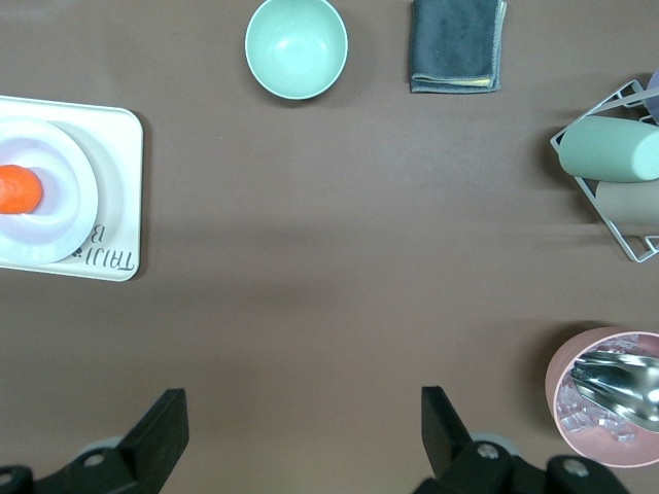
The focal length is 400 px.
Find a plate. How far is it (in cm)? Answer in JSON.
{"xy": [44, 236], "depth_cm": 63.1}
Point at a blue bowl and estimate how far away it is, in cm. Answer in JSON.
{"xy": [296, 40], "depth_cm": 55.7}
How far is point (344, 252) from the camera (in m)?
0.61
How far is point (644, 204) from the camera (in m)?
0.46
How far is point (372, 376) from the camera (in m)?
0.64
